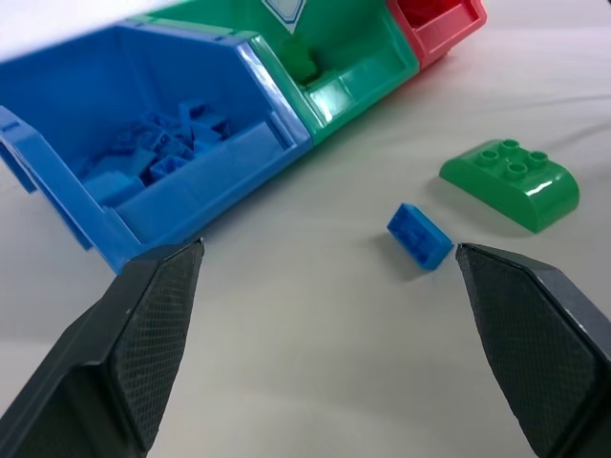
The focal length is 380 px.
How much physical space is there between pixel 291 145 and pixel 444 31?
18.6 cm

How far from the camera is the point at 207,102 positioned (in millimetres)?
238

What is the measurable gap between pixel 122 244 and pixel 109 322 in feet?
0.326

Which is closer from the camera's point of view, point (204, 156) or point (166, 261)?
point (166, 261)

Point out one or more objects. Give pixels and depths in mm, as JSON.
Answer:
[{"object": "blue block", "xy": [420, 235], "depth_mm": 169}]

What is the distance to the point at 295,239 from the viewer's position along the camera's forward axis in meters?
0.194

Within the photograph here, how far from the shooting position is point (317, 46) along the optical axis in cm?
30.3

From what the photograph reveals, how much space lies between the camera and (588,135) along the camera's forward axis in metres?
0.228

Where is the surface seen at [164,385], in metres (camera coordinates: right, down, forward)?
(-0.028, 0.031, 0.074)

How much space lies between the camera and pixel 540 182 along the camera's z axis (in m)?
0.177

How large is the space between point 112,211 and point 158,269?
0.094 meters

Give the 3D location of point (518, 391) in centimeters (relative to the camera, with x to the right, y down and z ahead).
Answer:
(4.3, 3.2, 7.4)

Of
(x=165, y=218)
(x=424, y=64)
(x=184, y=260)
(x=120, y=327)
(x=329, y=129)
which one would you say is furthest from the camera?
(x=424, y=64)

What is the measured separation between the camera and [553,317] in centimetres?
6.6

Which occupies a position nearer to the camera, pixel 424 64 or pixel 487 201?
pixel 487 201

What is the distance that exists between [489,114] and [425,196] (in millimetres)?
101

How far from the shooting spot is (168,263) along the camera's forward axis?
0.078 meters

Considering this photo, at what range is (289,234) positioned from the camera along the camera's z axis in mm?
197
